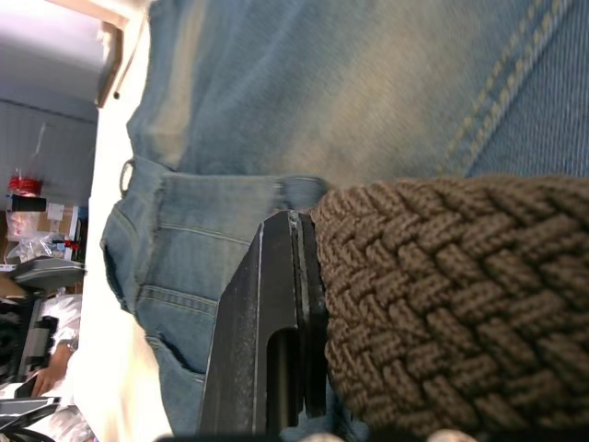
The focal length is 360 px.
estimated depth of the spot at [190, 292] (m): 0.274
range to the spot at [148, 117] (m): 0.463
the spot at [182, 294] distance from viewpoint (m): 0.282
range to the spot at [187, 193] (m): 0.294
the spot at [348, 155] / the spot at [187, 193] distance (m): 0.156
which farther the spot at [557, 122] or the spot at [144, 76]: spot at [144, 76]
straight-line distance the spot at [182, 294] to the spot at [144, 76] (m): 0.387
